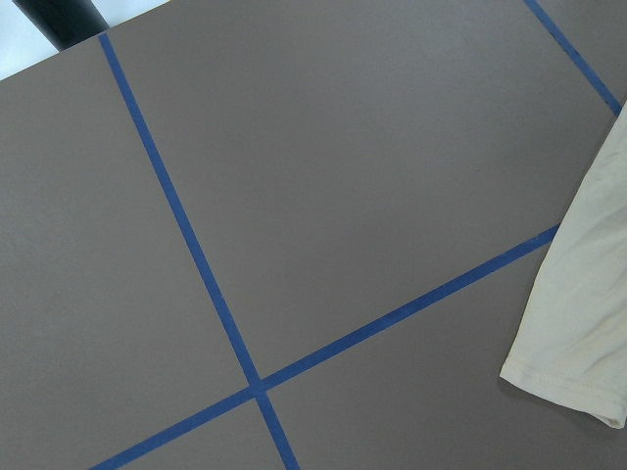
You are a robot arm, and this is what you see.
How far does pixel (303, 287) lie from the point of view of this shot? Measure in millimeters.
393 millimeters
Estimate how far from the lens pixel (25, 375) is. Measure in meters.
0.389 meters
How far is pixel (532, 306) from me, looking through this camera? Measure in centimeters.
37.2 centimeters
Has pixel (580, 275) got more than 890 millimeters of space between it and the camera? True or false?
False
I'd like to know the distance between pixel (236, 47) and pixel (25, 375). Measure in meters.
0.362 meters
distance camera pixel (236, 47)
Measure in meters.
0.463 meters
